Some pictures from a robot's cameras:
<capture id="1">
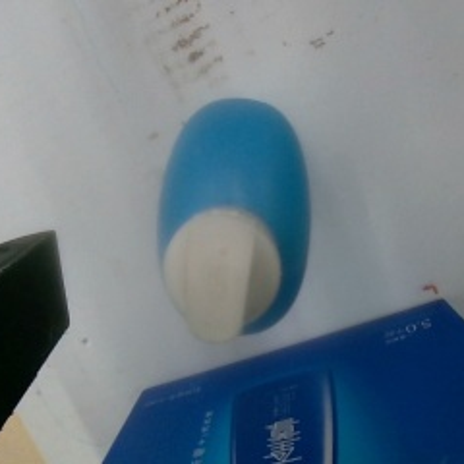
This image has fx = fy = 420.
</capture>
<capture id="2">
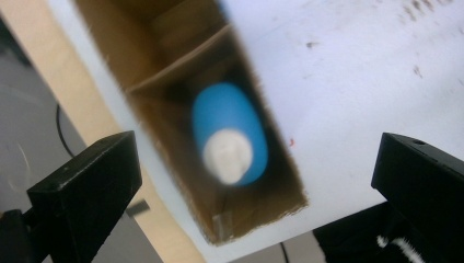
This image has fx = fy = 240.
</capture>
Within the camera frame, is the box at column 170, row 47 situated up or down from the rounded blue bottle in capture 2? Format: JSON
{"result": "up"}

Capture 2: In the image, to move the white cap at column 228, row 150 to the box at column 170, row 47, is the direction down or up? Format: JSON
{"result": "up"}

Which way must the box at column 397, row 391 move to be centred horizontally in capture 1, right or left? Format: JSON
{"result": "left"}

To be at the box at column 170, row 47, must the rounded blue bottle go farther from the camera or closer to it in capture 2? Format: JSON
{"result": "farther"}

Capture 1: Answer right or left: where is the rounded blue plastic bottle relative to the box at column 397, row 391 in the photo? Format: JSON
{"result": "left"}

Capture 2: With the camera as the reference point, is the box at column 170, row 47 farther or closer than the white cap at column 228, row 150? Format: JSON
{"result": "farther"}

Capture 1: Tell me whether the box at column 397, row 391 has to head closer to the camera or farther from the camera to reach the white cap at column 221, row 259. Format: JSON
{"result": "closer"}

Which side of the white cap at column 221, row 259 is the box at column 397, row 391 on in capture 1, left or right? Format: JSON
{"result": "right"}

